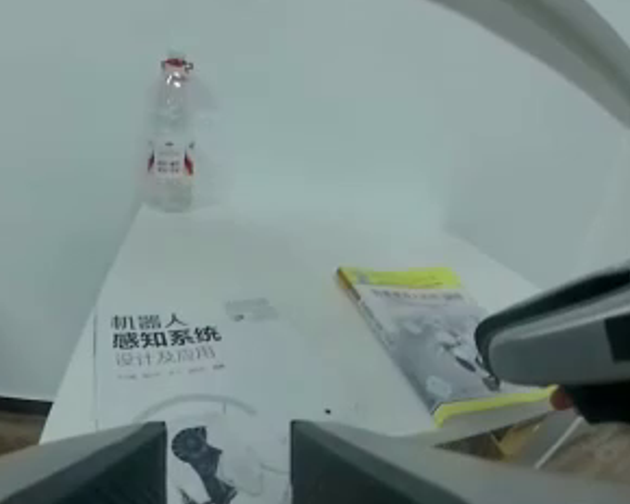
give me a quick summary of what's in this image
A white table against pale walls holds a clear bottle with a red cap and two books, one white with Chinese text and one with yellow edges, with gripper parts visible in the foreground.

how far away is the white book located at (172,355) from the camera in this shot
about 22.8 centimeters

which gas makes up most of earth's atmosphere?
Nitrogen

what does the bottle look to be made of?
It looks like clear plastic.

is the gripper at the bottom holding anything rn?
No, there's nothing gripped between the two dark jaws at the bottom.

